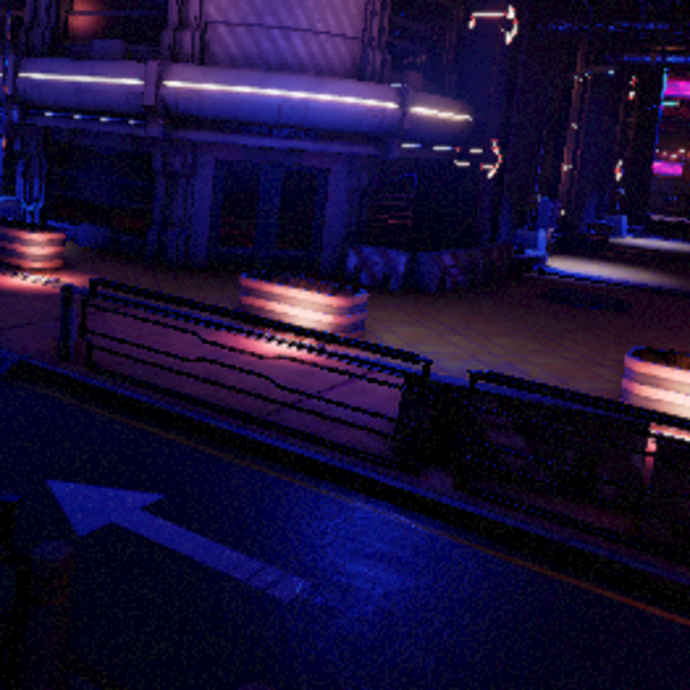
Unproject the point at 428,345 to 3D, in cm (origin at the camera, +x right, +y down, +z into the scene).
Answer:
(137, -8, 1478)

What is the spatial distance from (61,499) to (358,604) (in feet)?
9.75

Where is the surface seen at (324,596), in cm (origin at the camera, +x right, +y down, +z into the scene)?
(-21, 195, 698)

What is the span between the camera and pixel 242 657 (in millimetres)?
6081

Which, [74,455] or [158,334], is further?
[158,334]

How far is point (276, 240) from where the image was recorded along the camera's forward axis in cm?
2017

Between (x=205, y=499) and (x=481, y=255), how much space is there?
14.6m

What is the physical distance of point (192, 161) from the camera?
1888 centimetres

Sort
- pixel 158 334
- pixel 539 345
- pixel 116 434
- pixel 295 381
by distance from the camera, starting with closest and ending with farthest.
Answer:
pixel 116 434 → pixel 295 381 → pixel 158 334 → pixel 539 345

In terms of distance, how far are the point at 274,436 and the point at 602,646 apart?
4054 mm

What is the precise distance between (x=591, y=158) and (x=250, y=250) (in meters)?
22.3

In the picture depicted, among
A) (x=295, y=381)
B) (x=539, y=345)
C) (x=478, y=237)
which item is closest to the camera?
(x=295, y=381)

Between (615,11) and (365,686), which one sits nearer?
(365,686)

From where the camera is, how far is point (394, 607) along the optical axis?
6989 millimetres

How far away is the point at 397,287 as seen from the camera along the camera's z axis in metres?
19.5

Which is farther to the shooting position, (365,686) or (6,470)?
(6,470)

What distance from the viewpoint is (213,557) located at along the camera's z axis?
7308 millimetres

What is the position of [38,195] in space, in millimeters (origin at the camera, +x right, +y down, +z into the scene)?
(-8276, -4041, 21437)

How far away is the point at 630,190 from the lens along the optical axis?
48.3 metres

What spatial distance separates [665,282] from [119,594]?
22555 mm

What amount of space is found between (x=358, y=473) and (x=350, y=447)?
0.49 metres

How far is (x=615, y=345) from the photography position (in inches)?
650

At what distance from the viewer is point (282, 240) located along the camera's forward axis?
20219 mm
